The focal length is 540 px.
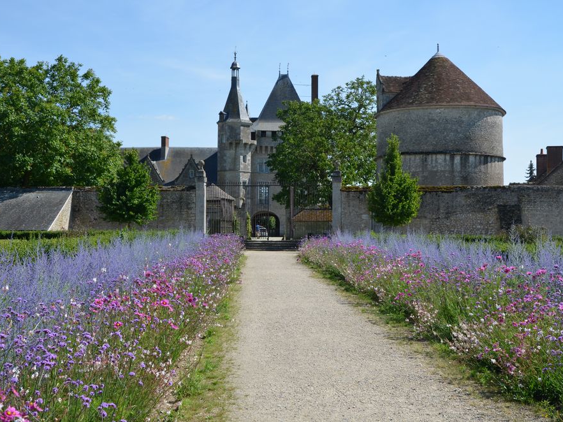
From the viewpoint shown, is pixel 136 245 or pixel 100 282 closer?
pixel 100 282

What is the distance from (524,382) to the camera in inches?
177

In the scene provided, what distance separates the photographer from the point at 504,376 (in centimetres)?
475

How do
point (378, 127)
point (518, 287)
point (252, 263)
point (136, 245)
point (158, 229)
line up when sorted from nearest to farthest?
point (518, 287) < point (136, 245) < point (252, 263) < point (158, 229) < point (378, 127)

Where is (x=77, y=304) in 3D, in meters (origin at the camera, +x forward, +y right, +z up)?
(3.94, -1.47, -0.67)

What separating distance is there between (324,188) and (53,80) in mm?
15716

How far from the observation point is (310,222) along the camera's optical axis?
29.4 metres

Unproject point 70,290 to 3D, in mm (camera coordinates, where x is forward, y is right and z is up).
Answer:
(5016, -1935, -728)

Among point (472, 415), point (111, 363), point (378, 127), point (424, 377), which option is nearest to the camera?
point (111, 363)

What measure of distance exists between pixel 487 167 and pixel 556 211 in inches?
317

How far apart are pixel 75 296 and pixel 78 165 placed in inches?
996

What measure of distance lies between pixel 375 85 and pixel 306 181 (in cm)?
892

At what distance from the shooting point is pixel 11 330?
328 cm

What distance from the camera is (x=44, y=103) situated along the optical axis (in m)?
26.2

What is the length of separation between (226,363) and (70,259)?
2864 millimetres

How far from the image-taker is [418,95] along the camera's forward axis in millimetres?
30799

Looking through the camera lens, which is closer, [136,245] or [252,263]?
[136,245]

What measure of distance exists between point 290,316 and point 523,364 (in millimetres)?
4037

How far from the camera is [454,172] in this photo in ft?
99.8

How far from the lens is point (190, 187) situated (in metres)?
25.5

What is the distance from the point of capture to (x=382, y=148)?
32.6 m

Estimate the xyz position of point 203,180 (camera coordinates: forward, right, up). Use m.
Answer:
(24.90, -3.58, 1.41)
